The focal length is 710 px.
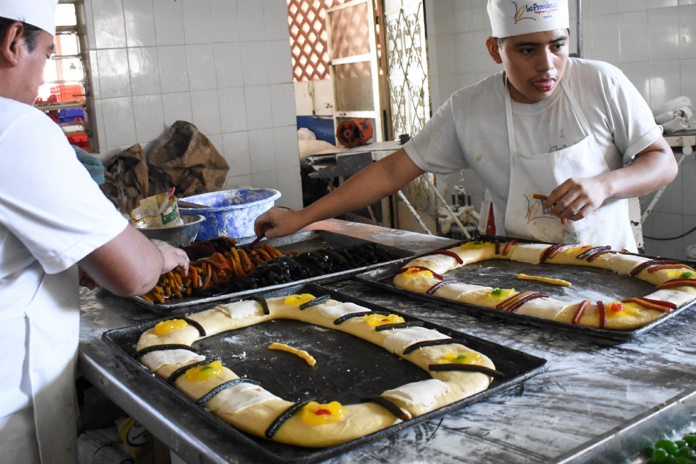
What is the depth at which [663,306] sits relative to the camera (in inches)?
59.5

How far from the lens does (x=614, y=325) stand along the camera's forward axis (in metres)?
1.48

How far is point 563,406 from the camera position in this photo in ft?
4.00

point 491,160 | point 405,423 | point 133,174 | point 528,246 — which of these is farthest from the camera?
point 133,174

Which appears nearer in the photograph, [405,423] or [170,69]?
[405,423]

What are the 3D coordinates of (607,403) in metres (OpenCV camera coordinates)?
(0.44, 0.29, 1.21)

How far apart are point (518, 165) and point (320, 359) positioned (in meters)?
1.22

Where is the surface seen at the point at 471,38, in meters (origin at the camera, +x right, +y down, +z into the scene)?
(1.09, -1.71, 6.22)

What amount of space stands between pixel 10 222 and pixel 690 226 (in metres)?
4.80

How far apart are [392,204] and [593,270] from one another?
15.4ft

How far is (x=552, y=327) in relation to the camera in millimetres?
1573

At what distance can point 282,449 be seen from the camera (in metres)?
1.14

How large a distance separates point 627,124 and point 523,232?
0.50 metres

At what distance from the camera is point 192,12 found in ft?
17.8

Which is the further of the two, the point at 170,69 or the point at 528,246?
the point at 170,69

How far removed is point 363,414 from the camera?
117 centimetres

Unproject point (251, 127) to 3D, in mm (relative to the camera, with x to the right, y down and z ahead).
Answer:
(-807, -873, 5853)

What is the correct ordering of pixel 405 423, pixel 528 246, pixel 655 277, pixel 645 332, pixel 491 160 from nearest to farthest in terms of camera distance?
1. pixel 405 423
2. pixel 645 332
3. pixel 655 277
4. pixel 528 246
5. pixel 491 160

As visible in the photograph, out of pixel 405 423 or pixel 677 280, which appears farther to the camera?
pixel 677 280

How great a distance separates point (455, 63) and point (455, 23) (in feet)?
1.18

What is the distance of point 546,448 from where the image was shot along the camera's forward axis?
3.58 ft

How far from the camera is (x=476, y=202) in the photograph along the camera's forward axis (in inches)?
260

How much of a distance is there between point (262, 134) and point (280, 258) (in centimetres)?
390
